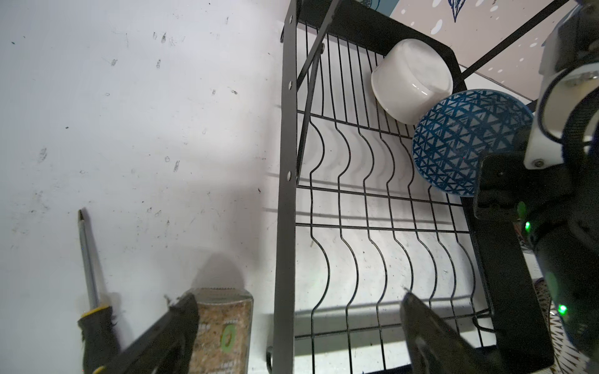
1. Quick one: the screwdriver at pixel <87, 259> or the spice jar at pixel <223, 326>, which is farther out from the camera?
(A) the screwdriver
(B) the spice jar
A
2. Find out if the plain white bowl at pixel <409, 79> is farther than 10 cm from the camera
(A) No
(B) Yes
B
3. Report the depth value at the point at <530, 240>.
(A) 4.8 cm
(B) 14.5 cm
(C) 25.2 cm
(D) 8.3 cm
B
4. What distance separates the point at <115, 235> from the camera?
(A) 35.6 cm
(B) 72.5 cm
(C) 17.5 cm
C
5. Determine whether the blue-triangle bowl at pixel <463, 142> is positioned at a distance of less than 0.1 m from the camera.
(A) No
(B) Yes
A
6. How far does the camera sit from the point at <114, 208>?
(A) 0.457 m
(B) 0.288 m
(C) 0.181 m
C
